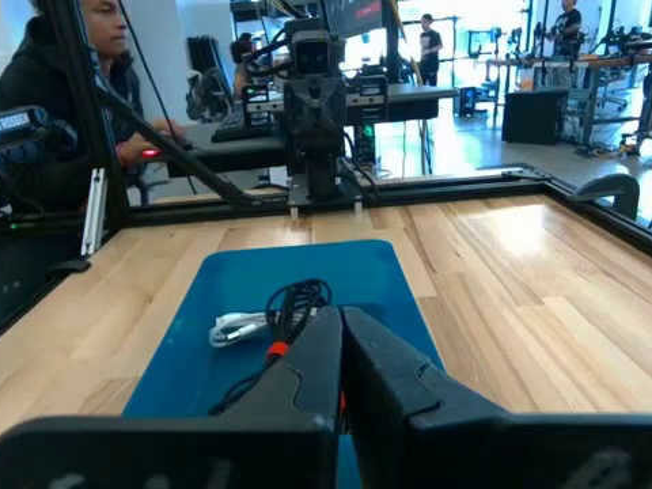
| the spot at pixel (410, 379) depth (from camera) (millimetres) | 69 |
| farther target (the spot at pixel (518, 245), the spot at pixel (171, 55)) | spot at pixel (171, 55) |
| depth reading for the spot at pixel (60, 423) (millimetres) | 34 |
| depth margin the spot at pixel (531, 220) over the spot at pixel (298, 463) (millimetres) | 613 |
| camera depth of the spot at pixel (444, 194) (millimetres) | 758 |
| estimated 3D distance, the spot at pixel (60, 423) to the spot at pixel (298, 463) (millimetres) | 19 |
